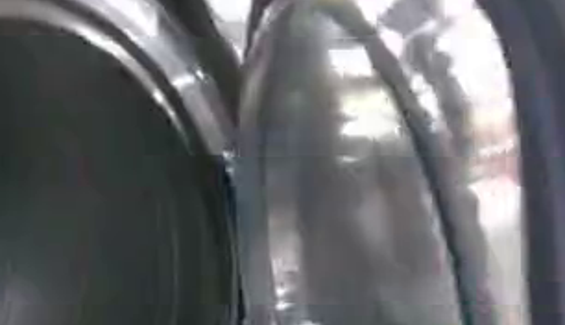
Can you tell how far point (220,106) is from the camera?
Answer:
Around 58.1 centimeters
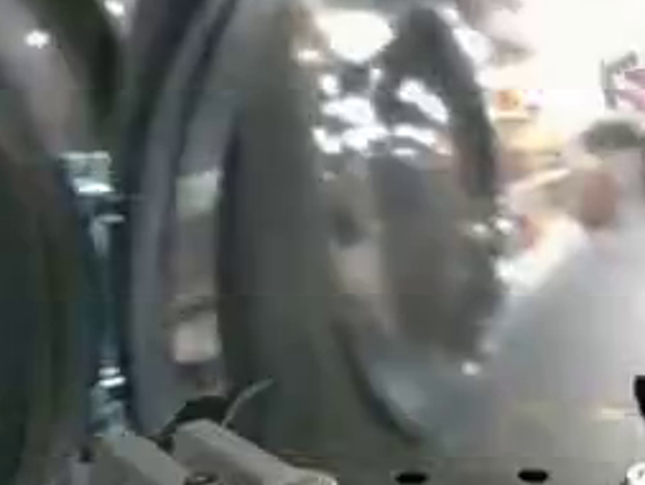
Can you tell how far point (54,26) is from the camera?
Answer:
Around 48.6 centimeters
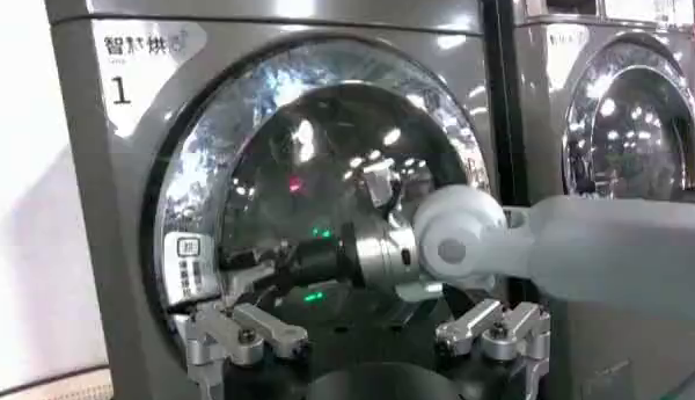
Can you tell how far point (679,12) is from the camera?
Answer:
Around 94.1 centimeters
